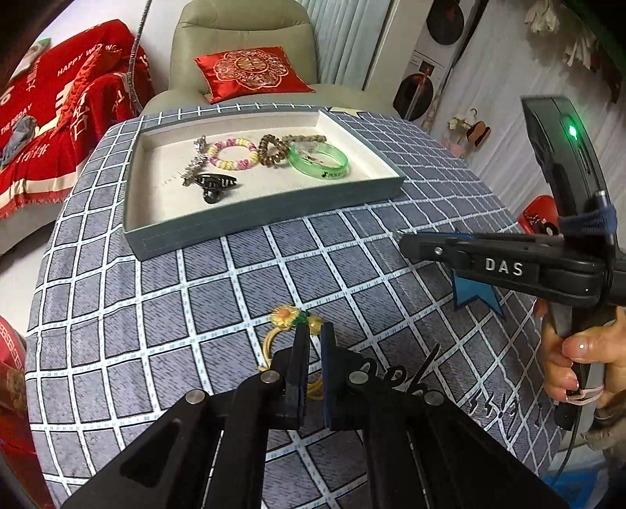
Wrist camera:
please estimate depth for the red embroidered cushion @ (250, 72)
Use millimetres. A rough figure will do.
681 millimeters.
need distance the surface at (297, 349) to the red embroidered cushion @ (250, 72)
Use millimetres. A rough figure will do.
1012 millimeters.
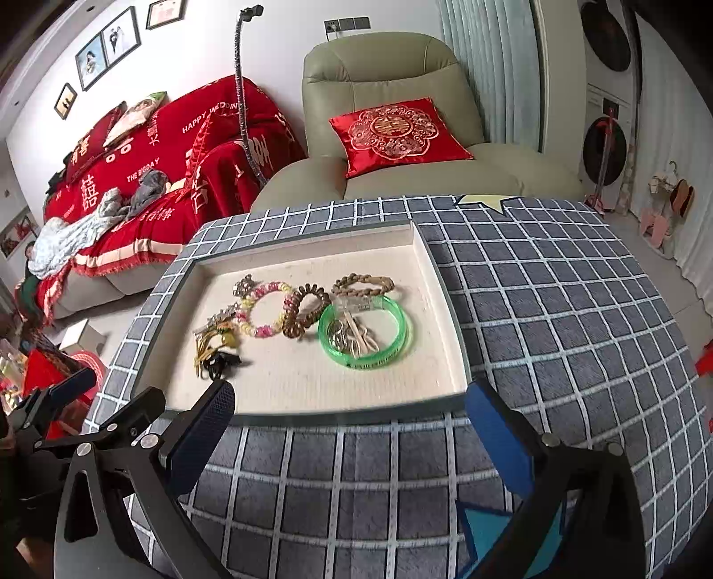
please estimate depth for the black clip @ (219, 363)
Use millimetres. A rough figure will do.
225 millimeters.
need distance the grey checked cloth @ (556, 311) to the shallow cream tray @ (450, 311)
Use millimetres. A rough figure will do.
129 millimeters.
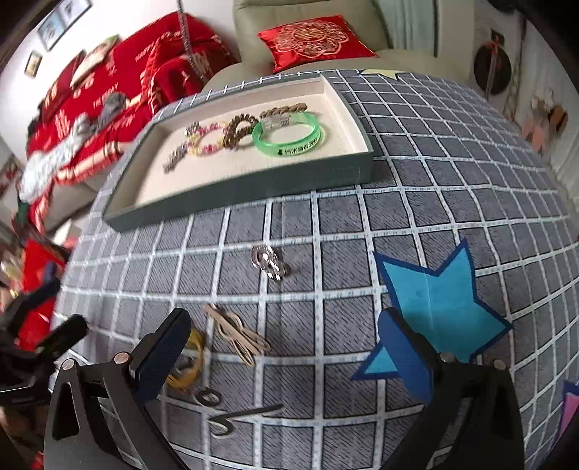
please estimate depth for the bench @ (434, 203)
Use millimetres. A rough figure will do.
159 millimeters.
need distance the silver clip @ (270, 263) to the tray @ (250, 184)
Use millimetres. A rough figure will do.
67 millimeters.
